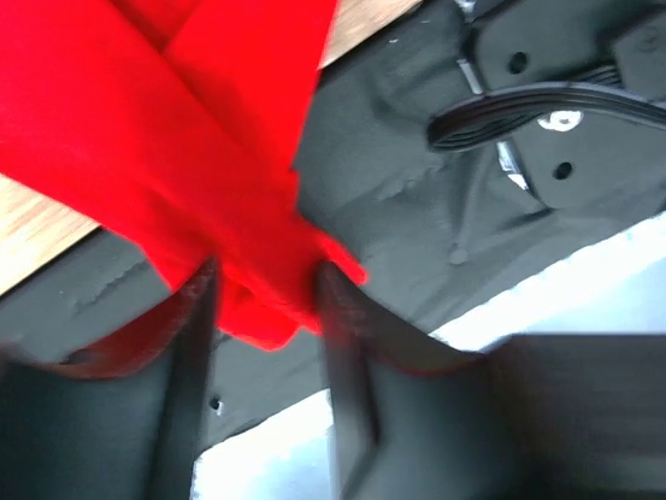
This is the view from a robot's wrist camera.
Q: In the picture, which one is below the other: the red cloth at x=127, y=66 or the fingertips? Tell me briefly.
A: In the picture, the fingertips are below the red cloth at x=127, y=66.
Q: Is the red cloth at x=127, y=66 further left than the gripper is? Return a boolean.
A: True
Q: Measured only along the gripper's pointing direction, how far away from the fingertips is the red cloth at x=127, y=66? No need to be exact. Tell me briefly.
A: Estimated 3 centimeters.
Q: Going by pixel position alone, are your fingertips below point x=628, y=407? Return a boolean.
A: False.
